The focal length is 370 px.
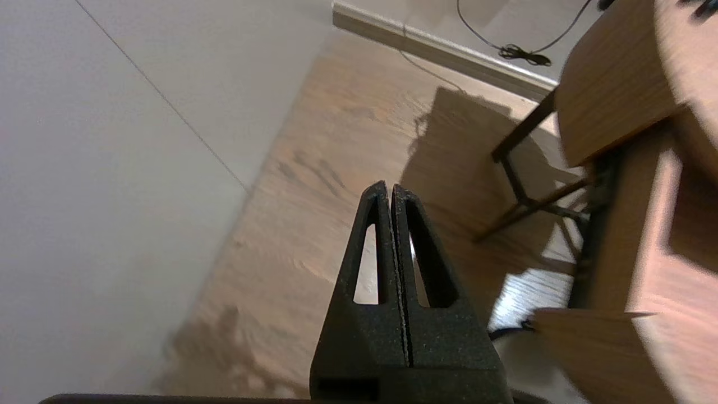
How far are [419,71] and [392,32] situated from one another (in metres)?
0.138

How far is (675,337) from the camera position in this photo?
348 mm

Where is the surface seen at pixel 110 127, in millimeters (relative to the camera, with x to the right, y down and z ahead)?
(-283, -90, 414)

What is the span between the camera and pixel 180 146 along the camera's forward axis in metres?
0.569

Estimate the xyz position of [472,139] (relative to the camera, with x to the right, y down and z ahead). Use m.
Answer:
(0.322, -0.190, 1.046)

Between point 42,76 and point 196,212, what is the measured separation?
0.406 m

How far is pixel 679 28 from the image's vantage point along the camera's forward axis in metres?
0.306

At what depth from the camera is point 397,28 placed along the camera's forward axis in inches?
41.68

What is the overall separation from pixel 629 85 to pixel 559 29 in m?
0.633

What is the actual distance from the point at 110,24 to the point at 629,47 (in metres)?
0.507

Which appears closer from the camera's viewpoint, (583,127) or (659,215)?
(659,215)

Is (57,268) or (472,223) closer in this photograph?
(57,268)

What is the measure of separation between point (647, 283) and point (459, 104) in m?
0.883

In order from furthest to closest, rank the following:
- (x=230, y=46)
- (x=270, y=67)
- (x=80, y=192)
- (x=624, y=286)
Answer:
(x=270, y=67), (x=230, y=46), (x=80, y=192), (x=624, y=286)

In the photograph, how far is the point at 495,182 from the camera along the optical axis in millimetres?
1012

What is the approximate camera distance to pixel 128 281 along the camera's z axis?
0.563 meters

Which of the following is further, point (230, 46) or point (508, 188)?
point (508, 188)

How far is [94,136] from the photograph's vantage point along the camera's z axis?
15.55 inches

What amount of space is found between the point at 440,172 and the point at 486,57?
350 millimetres

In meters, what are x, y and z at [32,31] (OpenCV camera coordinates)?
(-0.266, -0.143, 0.297)

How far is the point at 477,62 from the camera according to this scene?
3.450 ft

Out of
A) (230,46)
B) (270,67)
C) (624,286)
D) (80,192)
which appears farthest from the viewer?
(270,67)

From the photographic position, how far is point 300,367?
33.44 inches
